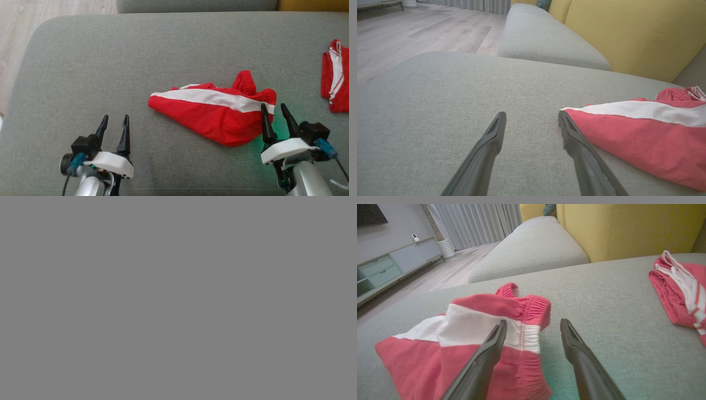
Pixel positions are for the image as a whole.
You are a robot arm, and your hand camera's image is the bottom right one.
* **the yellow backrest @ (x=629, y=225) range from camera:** 15.2 inches
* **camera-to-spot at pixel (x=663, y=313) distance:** 6.7 inches
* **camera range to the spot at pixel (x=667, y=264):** 9.0 inches
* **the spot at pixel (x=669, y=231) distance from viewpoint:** 14.7 inches
